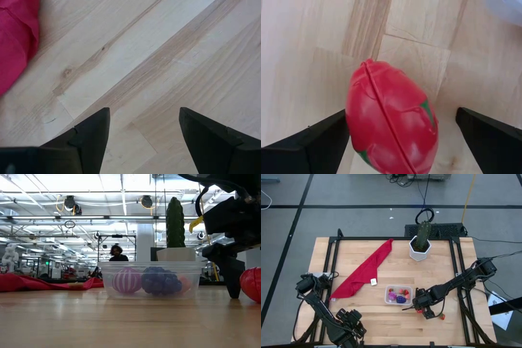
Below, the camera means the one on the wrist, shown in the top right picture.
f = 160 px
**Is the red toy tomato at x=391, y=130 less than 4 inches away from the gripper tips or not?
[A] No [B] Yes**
B

